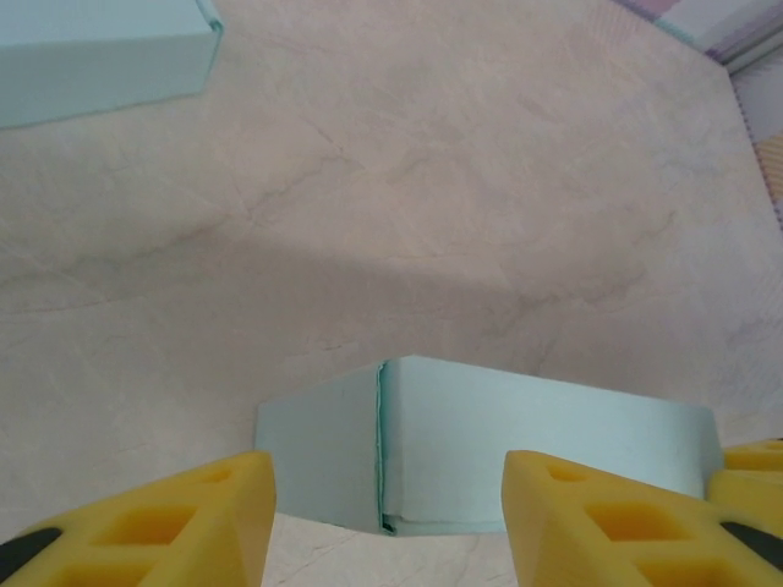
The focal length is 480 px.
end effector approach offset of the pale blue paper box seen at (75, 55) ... 12.0 centimeters.
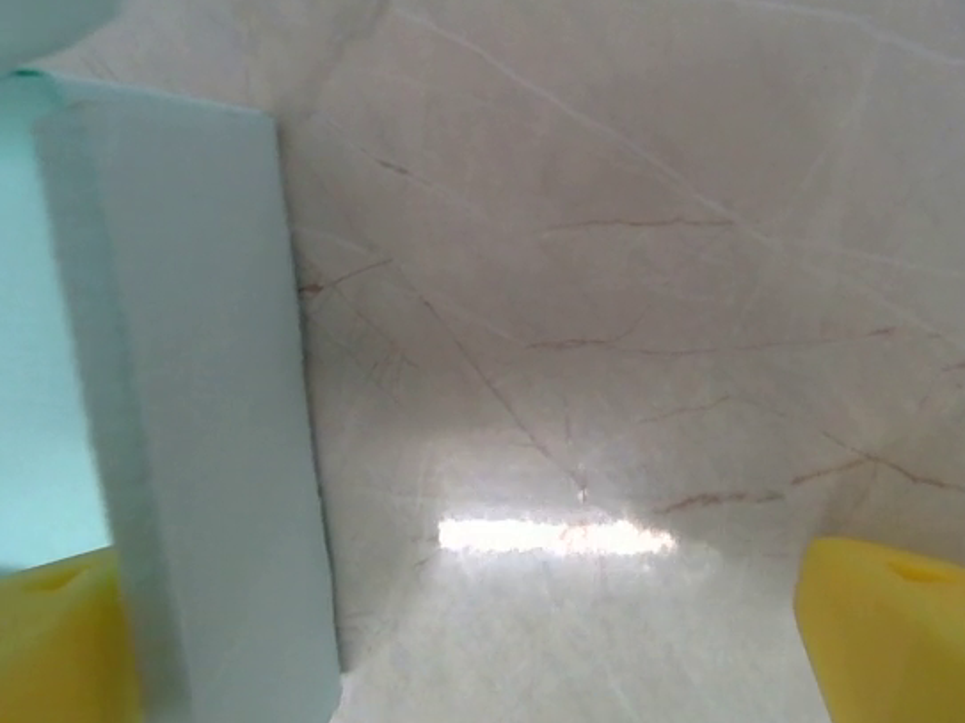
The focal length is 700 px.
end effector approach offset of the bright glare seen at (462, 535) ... 1.8 centimeters.
